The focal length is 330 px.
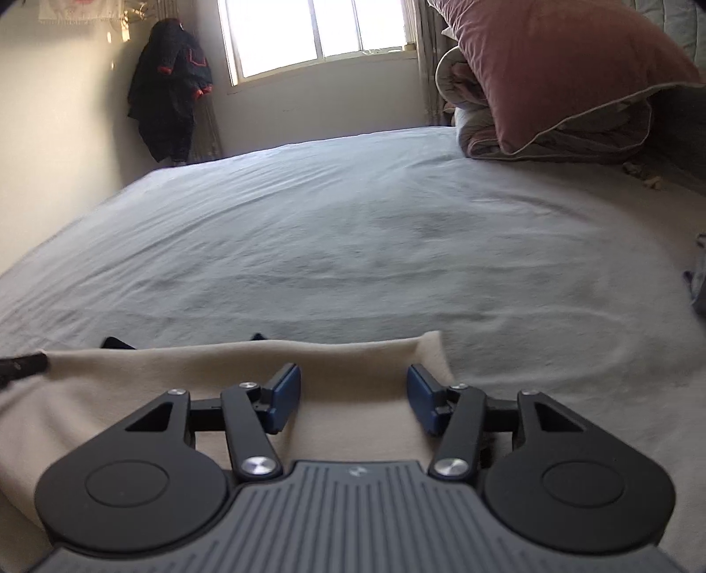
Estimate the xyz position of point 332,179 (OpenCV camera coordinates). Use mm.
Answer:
(-44, -207, 573)

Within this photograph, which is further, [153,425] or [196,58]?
[196,58]

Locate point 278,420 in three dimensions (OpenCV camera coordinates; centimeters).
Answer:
(-2.5, 4.1, 9.8)

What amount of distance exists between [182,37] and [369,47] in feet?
4.546

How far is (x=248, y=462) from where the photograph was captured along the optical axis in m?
0.058

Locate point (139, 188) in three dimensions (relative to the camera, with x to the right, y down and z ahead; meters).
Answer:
(-0.929, -0.450, 1.133)

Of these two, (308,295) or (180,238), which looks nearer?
(308,295)

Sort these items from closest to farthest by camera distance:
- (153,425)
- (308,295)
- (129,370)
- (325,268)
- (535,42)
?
(153,425) < (129,370) < (308,295) < (325,268) < (535,42)

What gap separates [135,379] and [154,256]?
0.309m

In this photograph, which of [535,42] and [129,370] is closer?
[129,370]

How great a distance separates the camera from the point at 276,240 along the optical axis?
36.6 centimetres

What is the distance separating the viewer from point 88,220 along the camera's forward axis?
880 mm

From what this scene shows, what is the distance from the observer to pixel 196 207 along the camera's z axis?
0.588 m

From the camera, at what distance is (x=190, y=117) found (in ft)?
6.038

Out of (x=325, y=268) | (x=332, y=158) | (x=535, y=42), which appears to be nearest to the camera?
(x=325, y=268)

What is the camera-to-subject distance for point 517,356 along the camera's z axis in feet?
0.554

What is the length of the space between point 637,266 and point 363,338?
9.72 inches

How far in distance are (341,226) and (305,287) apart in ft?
0.403

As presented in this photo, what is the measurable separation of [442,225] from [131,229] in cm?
61.7

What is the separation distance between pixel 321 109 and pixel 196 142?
0.987 metres

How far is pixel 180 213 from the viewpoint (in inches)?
22.95

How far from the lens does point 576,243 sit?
0.252 m

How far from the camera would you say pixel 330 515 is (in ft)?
0.145
